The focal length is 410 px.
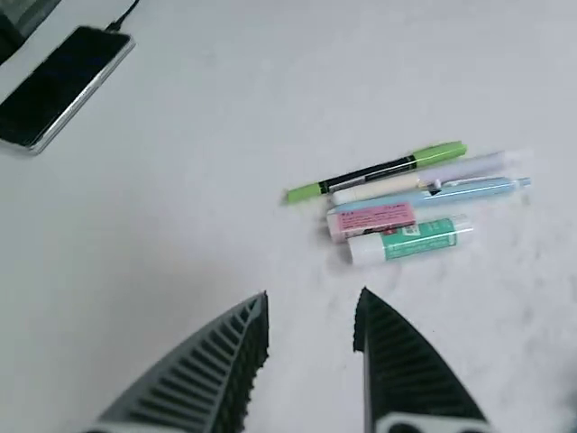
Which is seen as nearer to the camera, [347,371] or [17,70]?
[347,371]

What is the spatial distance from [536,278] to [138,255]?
10.65 inches

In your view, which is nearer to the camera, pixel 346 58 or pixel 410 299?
pixel 410 299

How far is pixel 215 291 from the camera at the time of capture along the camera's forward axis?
27.9cm

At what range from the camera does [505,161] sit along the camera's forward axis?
301mm

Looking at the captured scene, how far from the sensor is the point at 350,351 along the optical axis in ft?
0.840

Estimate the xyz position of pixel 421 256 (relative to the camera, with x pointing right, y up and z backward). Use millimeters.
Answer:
(90, -26, -277)

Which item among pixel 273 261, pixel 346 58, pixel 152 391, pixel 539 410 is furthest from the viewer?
pixel 346 58

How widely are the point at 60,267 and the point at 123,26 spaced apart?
11.44 inches

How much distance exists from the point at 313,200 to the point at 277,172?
0.131ft

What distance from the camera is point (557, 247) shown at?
26.9cm

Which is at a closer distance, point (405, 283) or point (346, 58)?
point (405, 283)

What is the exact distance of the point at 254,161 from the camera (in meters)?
0.333

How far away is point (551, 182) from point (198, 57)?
33.4 cm

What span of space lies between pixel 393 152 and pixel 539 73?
0.500 feet

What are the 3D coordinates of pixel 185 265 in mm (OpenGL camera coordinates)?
(-73, -34, -289)

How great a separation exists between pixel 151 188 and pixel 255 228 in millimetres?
99

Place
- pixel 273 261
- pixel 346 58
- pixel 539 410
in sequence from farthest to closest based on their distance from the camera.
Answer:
pixel 346 58
pixel 273 261
pixel 539 410

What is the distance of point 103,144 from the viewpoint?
0.366 metres

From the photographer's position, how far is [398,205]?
0.286 m

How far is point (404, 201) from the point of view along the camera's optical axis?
0.288m

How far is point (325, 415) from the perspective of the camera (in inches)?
9.48

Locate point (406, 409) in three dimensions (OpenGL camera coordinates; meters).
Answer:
(0.023, -0.038, -0.081)
